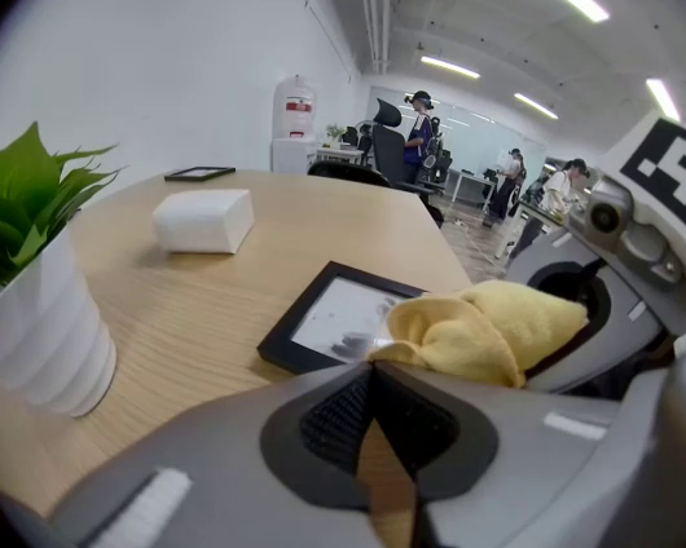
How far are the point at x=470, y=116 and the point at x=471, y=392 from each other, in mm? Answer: 5292 millimeters
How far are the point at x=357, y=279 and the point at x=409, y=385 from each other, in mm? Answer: 120 millimeters
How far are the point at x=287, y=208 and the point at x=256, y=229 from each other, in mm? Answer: 98 millimeters
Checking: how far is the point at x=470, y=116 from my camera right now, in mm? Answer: 3006 millimeters
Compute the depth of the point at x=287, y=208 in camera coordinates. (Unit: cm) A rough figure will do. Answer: 35 centimeters
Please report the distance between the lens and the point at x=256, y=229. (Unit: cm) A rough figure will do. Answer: 28 centimeters
